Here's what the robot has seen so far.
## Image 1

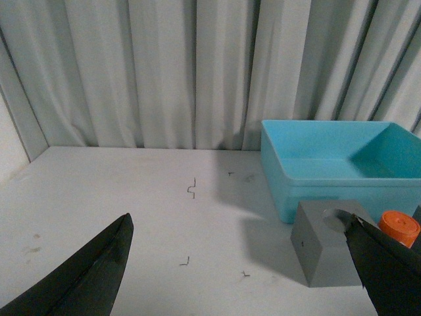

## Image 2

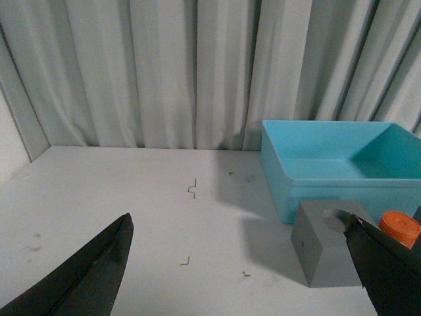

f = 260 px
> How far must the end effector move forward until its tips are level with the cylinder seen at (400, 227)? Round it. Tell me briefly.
Roughly 7 in ahead of the tips.
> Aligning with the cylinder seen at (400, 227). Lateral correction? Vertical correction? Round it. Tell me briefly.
Move the gripper 10 in right and 7 in down.
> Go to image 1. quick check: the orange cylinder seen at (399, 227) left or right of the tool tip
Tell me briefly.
Should be right.
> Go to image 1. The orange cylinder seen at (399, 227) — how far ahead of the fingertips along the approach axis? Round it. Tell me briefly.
Roughly 7 in ahead of the tips.
